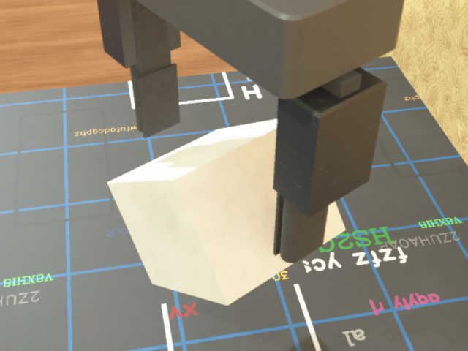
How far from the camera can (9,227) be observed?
1.348 feet

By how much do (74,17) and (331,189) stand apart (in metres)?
0.71

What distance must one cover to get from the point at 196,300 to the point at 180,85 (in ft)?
0.69

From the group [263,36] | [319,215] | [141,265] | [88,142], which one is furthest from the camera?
[88,142]

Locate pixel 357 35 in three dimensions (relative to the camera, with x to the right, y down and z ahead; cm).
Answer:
(3.7, -4.1, 19.8)

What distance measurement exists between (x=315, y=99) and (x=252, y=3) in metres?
0.04

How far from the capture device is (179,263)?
0.960ft

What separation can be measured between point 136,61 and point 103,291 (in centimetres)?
14.2

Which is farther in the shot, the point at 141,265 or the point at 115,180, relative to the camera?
the point at 141,265

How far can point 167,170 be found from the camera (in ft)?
0.94

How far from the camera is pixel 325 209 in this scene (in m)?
0.26

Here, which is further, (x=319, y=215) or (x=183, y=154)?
(x=183, y=154)

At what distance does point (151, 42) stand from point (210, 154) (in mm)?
58

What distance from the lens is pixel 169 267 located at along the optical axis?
305 millimetres

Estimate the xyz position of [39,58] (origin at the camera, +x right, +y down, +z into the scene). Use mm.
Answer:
(-259, -156, 894)

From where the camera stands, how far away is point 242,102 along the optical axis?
0.51 metres

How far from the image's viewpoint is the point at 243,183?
0.901 ft

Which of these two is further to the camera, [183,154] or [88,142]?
[88,142]

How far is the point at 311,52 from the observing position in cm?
18.9

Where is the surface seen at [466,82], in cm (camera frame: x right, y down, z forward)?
(15.6, -6.2, 45.1)

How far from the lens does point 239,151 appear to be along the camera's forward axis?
274mm

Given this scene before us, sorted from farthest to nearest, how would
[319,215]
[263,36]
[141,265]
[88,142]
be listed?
[88,142] > [141,265] > [319,215] > [263,36]

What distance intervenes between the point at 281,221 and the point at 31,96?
0.32 metres
